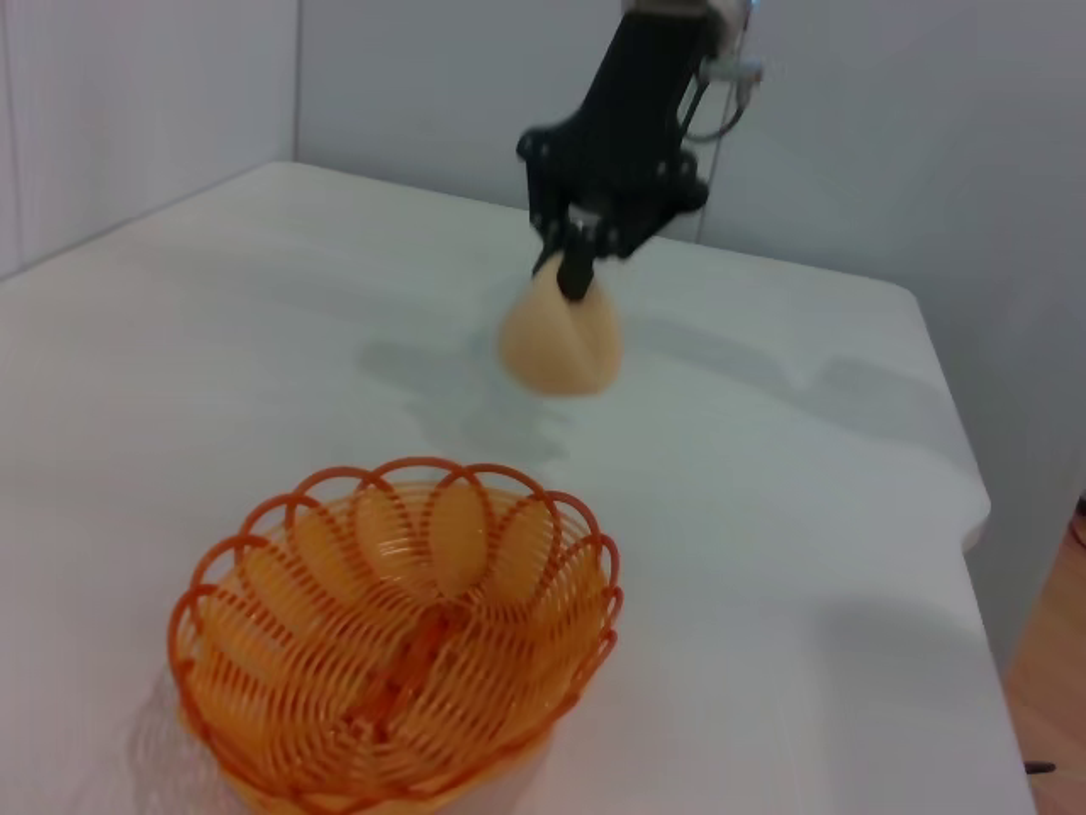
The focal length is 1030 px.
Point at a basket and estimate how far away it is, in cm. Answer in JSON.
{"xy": [394, 637], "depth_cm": 37.0}
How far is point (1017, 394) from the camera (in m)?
0.907
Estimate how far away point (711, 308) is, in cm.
77.8
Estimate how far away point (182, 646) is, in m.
0.312
